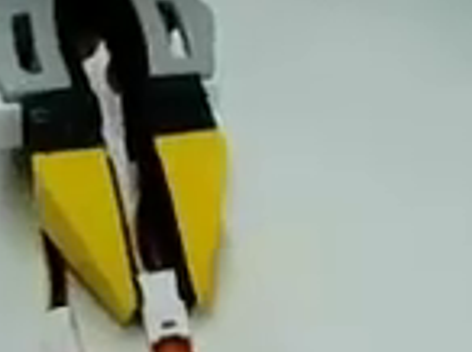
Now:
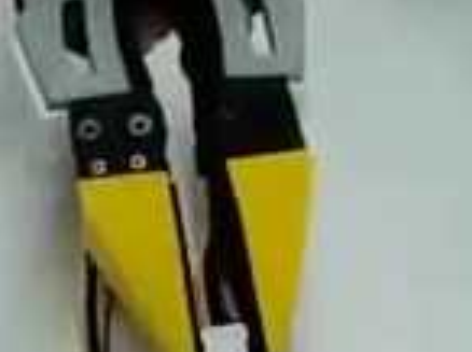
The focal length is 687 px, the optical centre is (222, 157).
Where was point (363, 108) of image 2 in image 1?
[282, 64]
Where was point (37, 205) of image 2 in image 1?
out of view
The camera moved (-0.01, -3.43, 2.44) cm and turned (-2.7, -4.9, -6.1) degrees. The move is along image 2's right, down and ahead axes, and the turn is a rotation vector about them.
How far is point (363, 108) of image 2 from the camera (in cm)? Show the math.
In image 1: (282, 64)
Lens distortion: small
With the camera's turn undone = (282, 64) rotated by (2.7, 4.9, 6.1) degrees = (354, 40)
Shift in y = 40 - 108 = -68 px
Pixels from centre = 40 - 157 = -117 px
Depth = (focal length · move down - pixels from centre · move ahead) / shift = (687 · (-3.43) - (-117) · 2.44) / (-68) = (-2356.41 - (-285.48)) / (-68) = -2070.93 / (-68) = 30.5 cm
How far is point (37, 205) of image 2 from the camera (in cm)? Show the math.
In image 1: out of view, so can't triangulate
Estimated depth ≈ 24.1 cm
